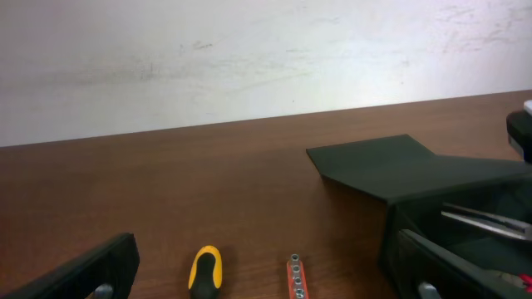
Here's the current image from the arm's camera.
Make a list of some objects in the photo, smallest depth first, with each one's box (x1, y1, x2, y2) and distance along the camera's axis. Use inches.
1. dark green box: [307, 135, 532, 298], 3.2 in
2. red tool with holes: [287, 254, 308, 299], 9.5 in
3. yellow and black screwdriver: [189, 246, 222, 299], 9.6 in

